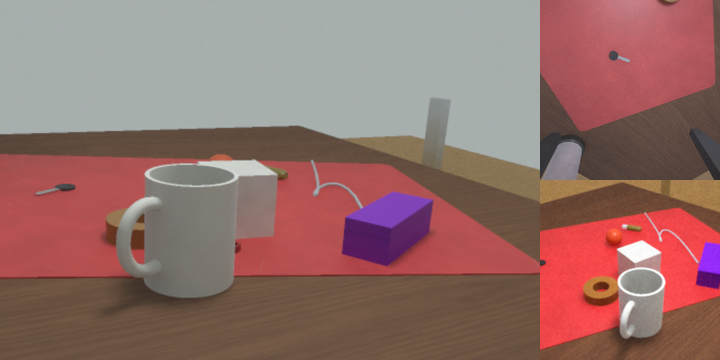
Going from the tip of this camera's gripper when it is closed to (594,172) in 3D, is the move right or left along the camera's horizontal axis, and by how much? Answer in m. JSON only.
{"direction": "left", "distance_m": 0.130}

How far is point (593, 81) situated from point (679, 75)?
0.235m

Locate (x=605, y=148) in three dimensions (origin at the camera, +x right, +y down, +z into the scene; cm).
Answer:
(-8.3, 19.7, 46.7)

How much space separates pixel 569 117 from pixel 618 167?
27.5 centimetres

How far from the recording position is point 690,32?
0.338m

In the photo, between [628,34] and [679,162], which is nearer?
[628,34]

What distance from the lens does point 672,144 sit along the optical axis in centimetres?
50.2

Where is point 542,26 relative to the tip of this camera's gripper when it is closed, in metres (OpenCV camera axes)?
(-0.183, -0.169, 0.181)

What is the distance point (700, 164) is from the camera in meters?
0.580

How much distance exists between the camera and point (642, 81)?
378 millimetres

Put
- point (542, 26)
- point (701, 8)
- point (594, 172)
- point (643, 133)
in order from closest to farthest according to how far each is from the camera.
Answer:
point (542, 26) → point (701, 8) → point (643, 133) → point (594, 172)

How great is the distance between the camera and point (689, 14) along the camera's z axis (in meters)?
0.320

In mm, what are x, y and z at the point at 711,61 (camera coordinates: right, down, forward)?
(225, -79, 379)

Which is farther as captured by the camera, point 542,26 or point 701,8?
point 701,8

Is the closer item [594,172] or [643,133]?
[643,133]

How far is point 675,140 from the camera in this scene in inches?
19.56

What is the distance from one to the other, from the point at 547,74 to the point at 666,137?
0.416m

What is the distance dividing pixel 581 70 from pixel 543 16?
130 mm

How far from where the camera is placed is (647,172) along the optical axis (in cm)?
55.3

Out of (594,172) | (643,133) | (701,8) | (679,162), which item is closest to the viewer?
(701,8)

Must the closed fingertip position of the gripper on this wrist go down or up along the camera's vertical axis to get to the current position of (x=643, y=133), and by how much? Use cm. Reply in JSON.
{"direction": "down", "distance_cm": 10.8}

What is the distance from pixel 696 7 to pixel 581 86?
13.25 inches

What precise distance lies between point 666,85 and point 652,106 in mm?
76

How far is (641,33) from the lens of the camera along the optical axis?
32.4 centimetres

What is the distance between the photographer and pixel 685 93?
41.3cm

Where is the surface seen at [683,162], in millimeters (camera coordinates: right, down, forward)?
(218, 295, 559)

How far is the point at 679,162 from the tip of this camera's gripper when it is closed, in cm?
54.8
